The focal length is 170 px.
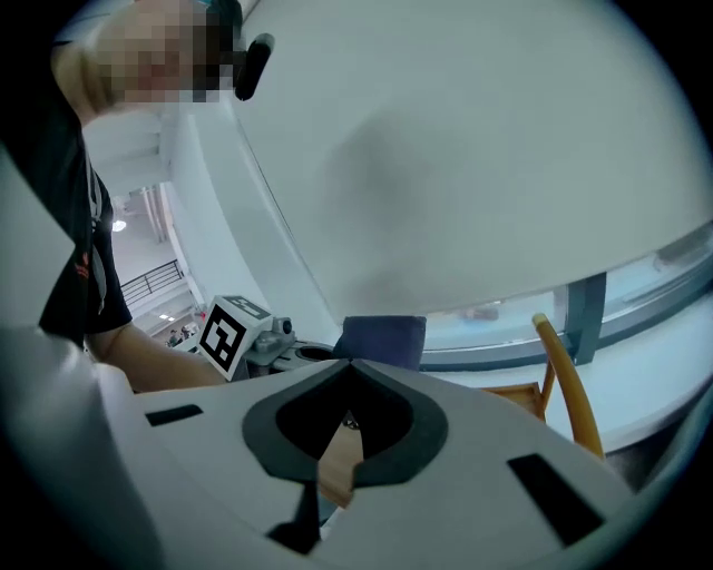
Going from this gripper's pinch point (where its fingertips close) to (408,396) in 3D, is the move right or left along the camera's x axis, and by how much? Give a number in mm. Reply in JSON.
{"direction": "right", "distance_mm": 30}

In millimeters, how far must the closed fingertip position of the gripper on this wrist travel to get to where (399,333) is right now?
73

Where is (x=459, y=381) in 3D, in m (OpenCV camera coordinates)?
(0.426, 0.419, 0.551)

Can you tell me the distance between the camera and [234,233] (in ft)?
1.764

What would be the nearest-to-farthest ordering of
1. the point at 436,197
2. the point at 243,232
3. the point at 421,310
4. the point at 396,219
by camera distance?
the point at 436,197 → the point at 396,219 → the point at 421,310 → the point at 243,232

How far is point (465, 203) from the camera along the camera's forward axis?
1.059ft

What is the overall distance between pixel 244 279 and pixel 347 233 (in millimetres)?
457

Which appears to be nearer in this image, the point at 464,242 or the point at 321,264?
the point at 464,242

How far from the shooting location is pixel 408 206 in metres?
0.399

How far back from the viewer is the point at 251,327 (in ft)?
0.442

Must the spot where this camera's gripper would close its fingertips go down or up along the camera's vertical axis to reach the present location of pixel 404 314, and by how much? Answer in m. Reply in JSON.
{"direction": "down", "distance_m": 0.067}

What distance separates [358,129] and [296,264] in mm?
548

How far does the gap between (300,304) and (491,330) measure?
0.825 metres

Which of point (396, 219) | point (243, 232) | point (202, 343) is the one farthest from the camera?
point (243, 232)

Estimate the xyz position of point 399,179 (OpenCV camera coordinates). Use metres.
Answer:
(0.114, -0.248, 0.383)

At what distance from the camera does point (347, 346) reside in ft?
0.570

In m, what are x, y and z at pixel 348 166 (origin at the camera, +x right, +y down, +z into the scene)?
(-0.018, -0.326, 0.439)

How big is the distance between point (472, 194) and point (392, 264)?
0.278 metres

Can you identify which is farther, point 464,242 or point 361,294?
point 361,294

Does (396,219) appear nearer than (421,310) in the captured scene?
Yes

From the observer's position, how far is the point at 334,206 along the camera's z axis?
0.521 m

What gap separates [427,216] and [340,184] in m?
0.277

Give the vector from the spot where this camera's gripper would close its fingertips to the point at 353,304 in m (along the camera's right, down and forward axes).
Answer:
(0.005, 0.050, 0.537)

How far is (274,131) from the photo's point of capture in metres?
0.520

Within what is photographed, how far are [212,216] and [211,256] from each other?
373mm

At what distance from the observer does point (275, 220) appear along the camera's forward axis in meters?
0.677

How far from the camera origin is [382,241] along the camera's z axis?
1.569ft
